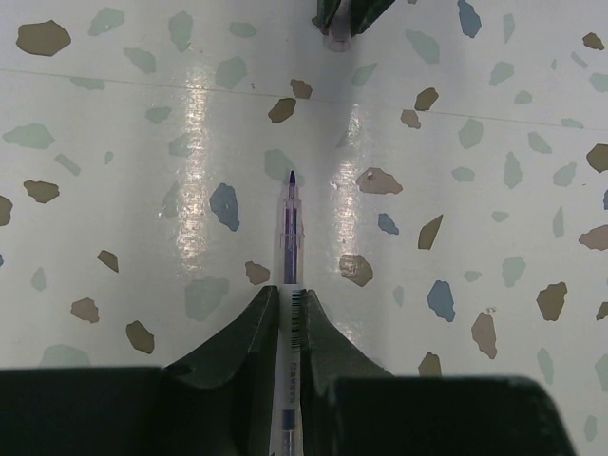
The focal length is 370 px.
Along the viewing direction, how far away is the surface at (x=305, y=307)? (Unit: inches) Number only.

4.5

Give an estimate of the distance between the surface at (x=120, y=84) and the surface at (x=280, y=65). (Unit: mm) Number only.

66

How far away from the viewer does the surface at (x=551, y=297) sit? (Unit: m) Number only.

0.175

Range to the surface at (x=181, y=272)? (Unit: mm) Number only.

148

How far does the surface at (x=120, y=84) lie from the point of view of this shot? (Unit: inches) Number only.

5.9

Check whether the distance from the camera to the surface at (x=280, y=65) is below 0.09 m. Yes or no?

No

